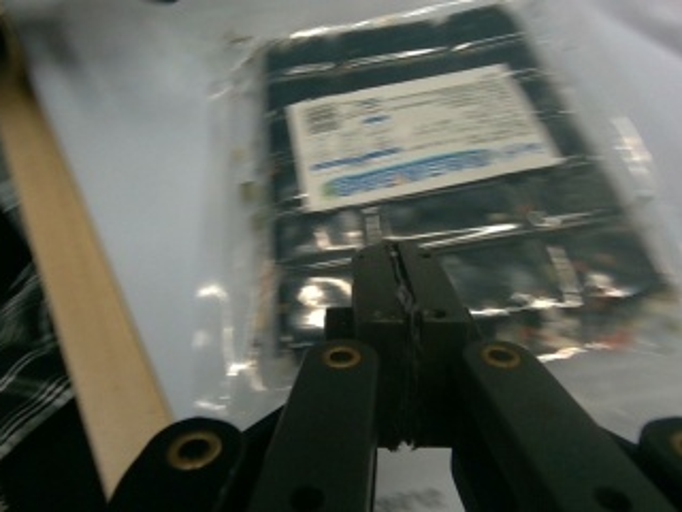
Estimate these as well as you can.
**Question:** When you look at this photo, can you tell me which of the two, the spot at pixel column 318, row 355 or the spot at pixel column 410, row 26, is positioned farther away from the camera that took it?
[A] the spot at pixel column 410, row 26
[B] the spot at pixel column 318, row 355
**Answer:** A

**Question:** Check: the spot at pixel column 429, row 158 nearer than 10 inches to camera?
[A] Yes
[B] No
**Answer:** A

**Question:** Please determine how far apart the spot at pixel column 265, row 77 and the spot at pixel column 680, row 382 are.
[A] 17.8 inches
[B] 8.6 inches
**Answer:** B

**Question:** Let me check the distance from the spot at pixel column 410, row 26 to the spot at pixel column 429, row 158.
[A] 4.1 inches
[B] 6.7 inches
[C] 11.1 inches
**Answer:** A

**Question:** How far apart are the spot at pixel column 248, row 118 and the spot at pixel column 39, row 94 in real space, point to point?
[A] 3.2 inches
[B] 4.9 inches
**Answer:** B

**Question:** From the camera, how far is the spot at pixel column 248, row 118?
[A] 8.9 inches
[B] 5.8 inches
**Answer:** A

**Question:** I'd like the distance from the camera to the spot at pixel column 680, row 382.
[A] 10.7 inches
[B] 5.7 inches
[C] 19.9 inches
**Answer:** B

